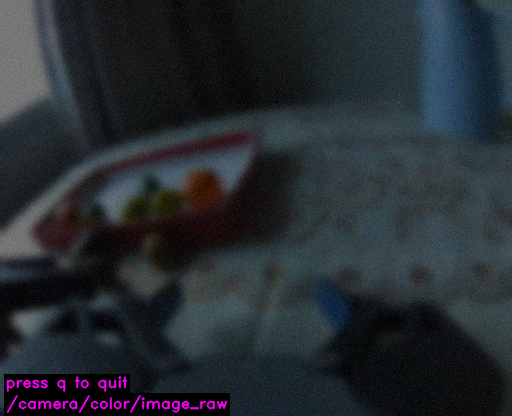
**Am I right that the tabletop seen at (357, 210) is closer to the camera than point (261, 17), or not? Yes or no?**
Yes.

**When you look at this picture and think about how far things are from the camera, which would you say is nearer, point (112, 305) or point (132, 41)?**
Point (112, 305).

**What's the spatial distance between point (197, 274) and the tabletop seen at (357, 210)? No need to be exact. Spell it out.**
Six inches.

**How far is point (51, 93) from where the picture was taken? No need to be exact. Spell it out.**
Twenty-seven inches.

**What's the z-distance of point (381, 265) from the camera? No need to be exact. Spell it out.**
Seven inches.

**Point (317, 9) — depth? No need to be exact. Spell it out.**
Thirty-three inches.

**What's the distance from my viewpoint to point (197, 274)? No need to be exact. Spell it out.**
Eight inches.

